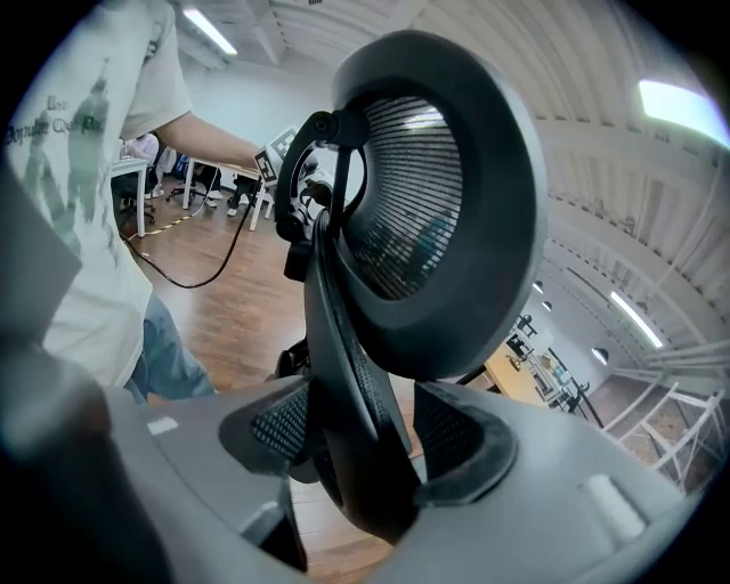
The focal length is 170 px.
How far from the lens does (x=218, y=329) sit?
97.6 cm

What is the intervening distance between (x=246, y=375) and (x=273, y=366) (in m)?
0.181

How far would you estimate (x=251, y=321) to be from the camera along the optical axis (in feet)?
3.864

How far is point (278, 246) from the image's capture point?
7.220 ft

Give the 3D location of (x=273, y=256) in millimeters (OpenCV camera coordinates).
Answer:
(-1156, -443, 1971)

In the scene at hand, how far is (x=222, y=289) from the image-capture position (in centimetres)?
122.8

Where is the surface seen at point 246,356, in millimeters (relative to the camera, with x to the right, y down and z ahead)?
(-785, 426, 965)

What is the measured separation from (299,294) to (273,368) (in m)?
0.850

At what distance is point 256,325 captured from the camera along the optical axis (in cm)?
117.5

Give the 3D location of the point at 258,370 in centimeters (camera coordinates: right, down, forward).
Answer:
(-69.1, 50.3, 94.5)

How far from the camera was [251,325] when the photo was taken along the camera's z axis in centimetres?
115.1

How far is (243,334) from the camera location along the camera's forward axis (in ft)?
3.479

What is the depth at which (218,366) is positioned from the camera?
808 mm

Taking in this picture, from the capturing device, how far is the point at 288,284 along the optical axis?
173.0cm
